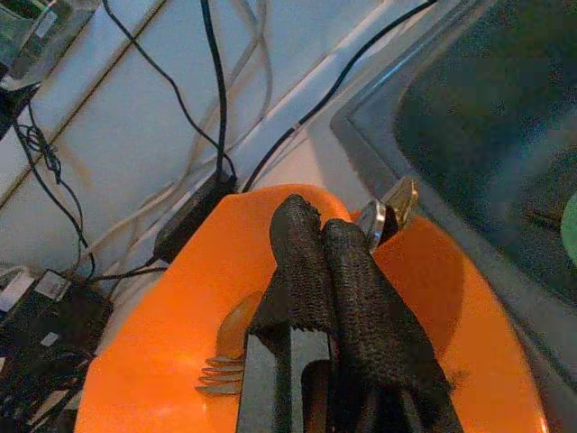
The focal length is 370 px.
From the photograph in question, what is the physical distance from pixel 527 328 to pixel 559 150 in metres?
0.32

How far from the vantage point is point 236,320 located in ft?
0.84

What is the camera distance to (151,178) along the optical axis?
472 millimetres

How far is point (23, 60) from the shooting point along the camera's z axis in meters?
0.35

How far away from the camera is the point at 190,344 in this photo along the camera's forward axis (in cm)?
25.7

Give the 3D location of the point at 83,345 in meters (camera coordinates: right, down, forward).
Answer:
(-0.273, 0.167, 0.477)

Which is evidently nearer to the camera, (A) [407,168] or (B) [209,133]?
(A) [407,168]

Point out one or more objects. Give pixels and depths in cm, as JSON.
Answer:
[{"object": "round orange plate", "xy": [154, 360], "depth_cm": 24.6}, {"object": "metal fork", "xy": [229, 347], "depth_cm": 25.0}]

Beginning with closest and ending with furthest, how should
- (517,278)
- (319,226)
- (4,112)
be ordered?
(319,226) → (517,278) → (4,112)

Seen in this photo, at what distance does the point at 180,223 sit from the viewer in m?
0.46

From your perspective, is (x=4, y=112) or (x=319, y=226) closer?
(x=319, y=226)

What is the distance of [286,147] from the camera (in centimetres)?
44.8

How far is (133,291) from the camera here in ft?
1.68

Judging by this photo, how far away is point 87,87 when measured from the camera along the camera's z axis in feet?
1.31

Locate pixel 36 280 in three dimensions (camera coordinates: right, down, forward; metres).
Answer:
(-0.343, 0.084, 0.490)

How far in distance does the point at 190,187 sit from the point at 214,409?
311mm

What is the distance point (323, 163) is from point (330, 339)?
310 mm

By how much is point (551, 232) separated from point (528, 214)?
27mm
